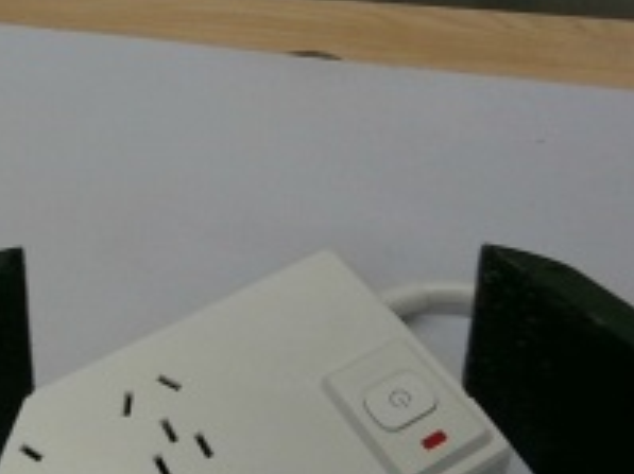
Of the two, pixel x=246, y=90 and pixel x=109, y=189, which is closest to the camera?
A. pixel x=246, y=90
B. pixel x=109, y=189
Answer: B.
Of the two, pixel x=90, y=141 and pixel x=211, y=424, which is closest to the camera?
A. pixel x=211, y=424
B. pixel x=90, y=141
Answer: A.
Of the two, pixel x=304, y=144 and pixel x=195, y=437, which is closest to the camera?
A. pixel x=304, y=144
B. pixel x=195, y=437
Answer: B.
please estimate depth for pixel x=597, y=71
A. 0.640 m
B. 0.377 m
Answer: B.
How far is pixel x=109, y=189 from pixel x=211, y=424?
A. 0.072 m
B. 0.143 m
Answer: B.
